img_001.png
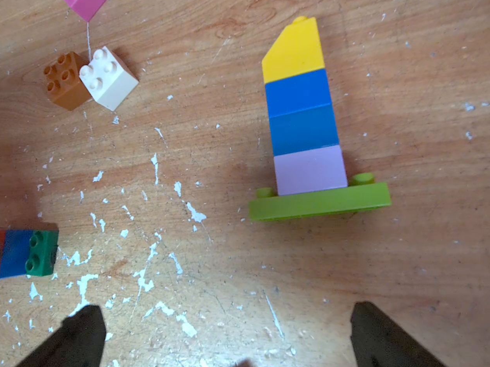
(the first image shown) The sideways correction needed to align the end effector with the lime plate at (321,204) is 0.043 metres right.
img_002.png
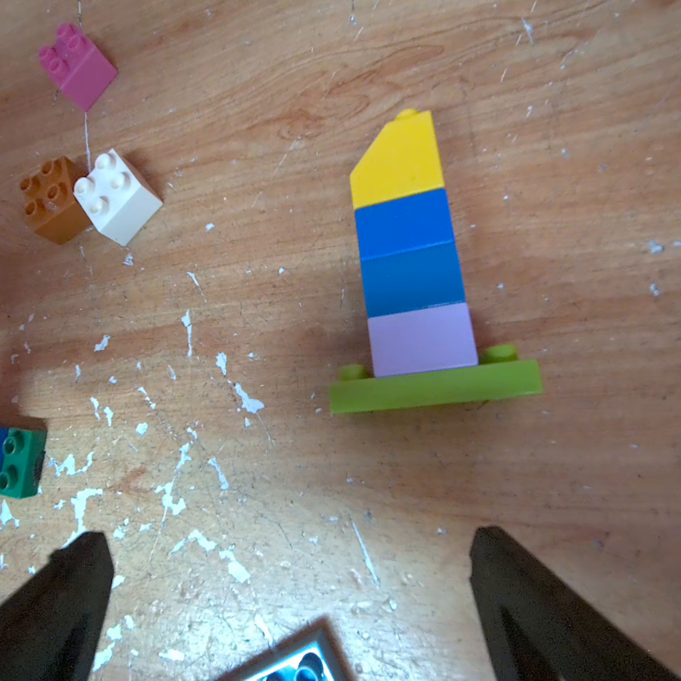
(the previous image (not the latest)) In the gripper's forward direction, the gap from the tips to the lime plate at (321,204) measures 0.041 metres.
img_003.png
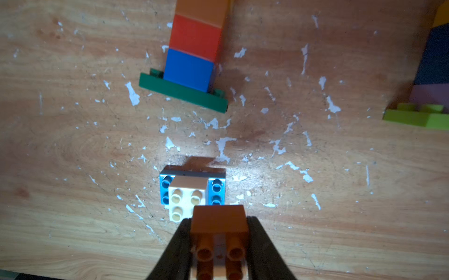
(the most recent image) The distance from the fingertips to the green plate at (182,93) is 0.085 metres.
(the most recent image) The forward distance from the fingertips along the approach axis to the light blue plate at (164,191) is 0.052 metres.
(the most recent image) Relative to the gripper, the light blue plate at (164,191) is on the left.
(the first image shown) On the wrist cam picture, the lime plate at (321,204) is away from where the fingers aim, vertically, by 0.019 metres up.
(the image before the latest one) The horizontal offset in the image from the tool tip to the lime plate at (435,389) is 0.045 metres right.
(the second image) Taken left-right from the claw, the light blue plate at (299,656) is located 0.003 metres right.
